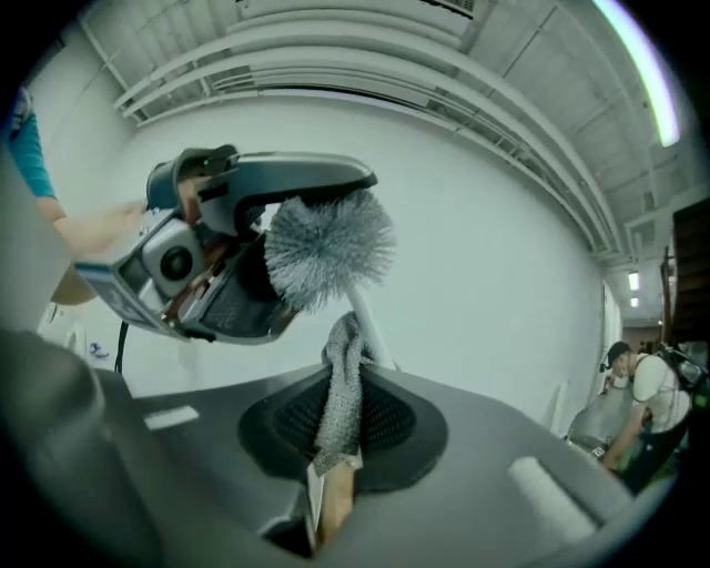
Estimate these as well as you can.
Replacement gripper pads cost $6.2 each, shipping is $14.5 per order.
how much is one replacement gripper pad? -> One replacement gripper pad costs $6.2.
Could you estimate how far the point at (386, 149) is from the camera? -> 30.6 inches
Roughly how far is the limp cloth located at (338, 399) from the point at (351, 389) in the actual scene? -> 0.3 inches
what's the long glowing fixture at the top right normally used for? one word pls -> Lighting
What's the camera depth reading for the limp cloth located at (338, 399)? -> 2.6 inches
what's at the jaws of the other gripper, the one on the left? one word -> Brush
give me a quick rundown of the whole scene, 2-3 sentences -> Fisheye view in a white-walled room with exposed pipes along the ceiling. A hand-held gripper comes in from the left beside a round grey bristle brush with a pale handle, and a grey textured, cloth-like item is in front of the camera. At the right, a person in a black cap and light t-shirt is leaning over in the background.
